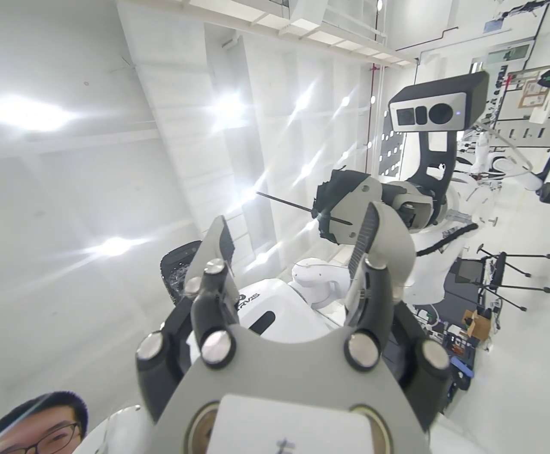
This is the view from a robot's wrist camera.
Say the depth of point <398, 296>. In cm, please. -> Approximately 8.1 centimetres.
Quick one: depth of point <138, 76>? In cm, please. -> Approximately 194.7 centimetres.
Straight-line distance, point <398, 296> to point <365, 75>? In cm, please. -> Approximately 636.9 centimetres.
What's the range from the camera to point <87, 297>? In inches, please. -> Approximately 86.1 inches.
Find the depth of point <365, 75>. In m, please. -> Approximately 4.981 metres.
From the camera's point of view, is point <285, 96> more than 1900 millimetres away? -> Yep.
